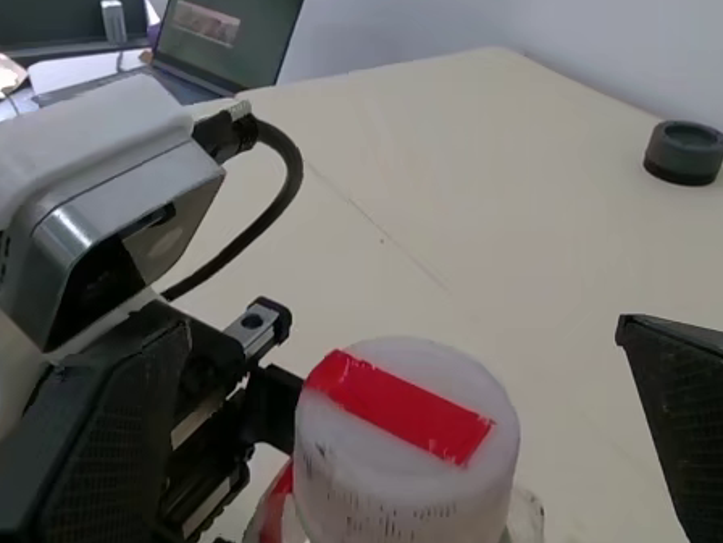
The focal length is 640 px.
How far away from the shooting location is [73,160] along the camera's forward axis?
11.0cm

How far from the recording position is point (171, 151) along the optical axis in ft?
0.41

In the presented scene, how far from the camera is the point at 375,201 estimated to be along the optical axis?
1.793 feet

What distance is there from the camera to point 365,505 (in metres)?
0.10

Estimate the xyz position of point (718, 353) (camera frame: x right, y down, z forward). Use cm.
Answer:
(4.4, 1.0, 7.9)

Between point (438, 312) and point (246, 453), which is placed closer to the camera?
point (246, 453)

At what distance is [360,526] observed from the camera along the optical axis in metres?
0.10

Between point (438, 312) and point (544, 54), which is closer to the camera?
point (438, 312)

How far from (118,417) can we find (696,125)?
0.67 meters

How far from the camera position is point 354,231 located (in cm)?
50.6

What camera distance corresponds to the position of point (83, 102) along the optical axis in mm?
118

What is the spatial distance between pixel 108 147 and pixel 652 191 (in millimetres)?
565

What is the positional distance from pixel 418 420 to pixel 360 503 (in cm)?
1.7

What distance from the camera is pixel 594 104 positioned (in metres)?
0.75

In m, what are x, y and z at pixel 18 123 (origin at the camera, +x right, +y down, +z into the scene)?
(-0.061, -0.026, 0.111)

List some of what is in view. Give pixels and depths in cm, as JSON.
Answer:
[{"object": "white ribbed cap", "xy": [394, 458], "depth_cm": 10.4}]

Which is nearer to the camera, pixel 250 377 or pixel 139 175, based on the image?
pixel 139 175

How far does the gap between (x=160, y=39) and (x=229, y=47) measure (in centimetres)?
14.1
